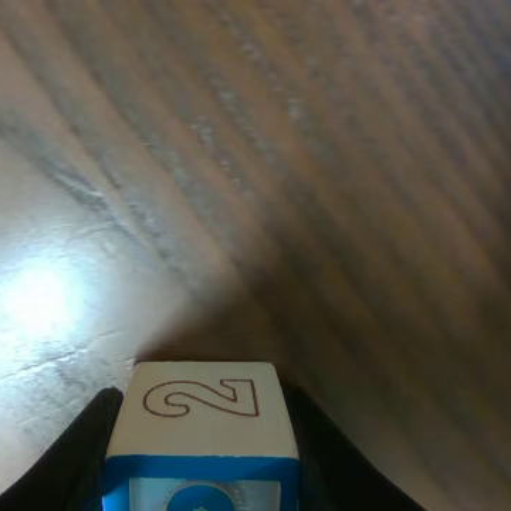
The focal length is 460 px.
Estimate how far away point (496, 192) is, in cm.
8.2
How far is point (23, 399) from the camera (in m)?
0.107
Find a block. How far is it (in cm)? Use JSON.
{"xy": [202, 453], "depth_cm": 7.0}
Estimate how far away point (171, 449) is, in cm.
7.1
